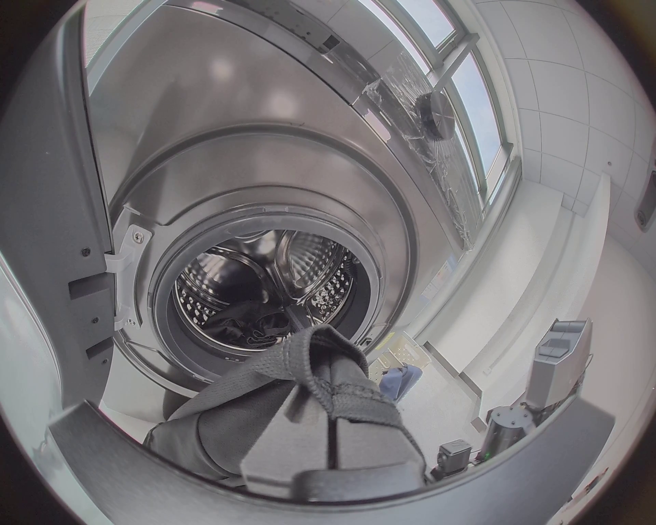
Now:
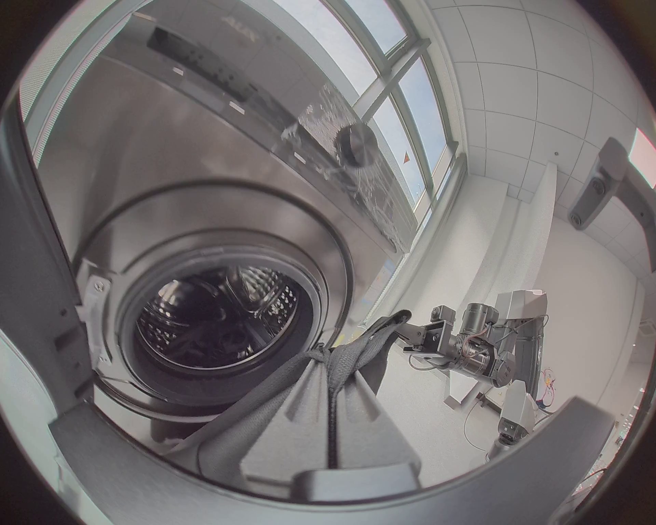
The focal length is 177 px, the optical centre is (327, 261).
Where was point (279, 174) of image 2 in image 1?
[357, 131]
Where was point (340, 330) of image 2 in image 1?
[390, 327]
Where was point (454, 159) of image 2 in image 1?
[509, 162]
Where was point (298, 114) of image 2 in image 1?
[381, 72]
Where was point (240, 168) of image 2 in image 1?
[316, 118]
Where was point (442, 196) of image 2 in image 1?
[495, 201]
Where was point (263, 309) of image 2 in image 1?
[307, 297]
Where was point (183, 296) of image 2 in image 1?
[228, 274]
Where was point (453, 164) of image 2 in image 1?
[507, 167]
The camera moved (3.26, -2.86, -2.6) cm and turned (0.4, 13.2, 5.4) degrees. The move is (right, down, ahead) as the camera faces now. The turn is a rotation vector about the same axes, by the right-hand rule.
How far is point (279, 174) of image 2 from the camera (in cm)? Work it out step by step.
Match in image 1: (357, 131)
Lens distortion: too large to triangulate
Depth: about 16.6 cm
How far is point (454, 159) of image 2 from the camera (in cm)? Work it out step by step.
Match in image 1: (509, 162)
Lens distortion: too large to triangulate
Depth: about 195.5 cm
